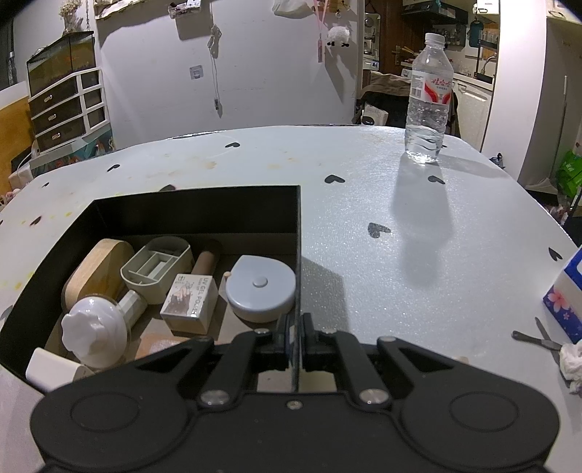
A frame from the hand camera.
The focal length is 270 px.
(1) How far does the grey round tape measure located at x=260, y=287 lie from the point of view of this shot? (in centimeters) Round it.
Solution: Looks like 19 centimeters.
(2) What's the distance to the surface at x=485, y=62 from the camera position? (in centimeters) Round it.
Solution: Estimated at 143 centimeters.
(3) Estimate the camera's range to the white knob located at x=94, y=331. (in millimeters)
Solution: It's about 125 millimeters away.
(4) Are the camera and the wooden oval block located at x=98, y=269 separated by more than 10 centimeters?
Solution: Yes
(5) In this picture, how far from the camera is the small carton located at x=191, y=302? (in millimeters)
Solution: Somewhere near 172 millimeters.
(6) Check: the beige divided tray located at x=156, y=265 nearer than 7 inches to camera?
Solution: No
